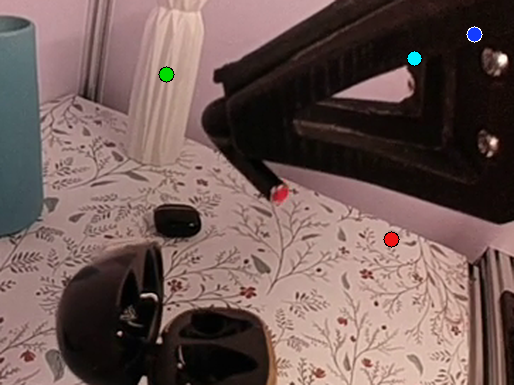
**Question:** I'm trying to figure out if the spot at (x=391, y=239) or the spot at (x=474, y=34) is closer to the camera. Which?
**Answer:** The spot at (x=474, y=34), it seems.

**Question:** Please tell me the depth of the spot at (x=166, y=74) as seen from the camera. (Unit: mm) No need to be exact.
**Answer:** I'd say 586 mm.

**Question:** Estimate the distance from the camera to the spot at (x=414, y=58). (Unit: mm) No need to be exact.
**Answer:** It's about 101 mm away.

